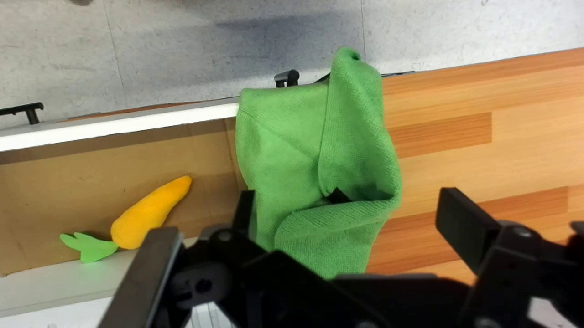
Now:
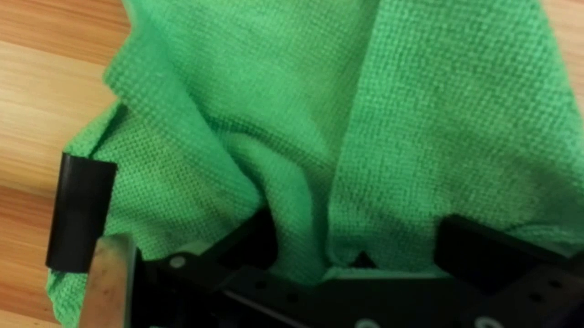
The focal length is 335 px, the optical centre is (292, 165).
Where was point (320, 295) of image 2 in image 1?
on the gripper
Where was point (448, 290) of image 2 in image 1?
on the gripper
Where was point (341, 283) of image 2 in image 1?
on the gripper
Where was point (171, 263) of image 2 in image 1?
on the gripper
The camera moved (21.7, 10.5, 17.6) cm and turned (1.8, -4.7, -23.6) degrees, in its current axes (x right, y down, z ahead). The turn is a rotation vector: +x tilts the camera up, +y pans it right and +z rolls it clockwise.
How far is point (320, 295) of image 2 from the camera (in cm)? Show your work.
Match in image 1: it moves with the camera, so can't triangulate
Depth by eye ≈ 8.0 cm
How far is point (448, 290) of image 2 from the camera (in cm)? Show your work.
Match in image 1: it moves with the camera, so can't triangulate
Depth by eye ≈ 9.2 cm
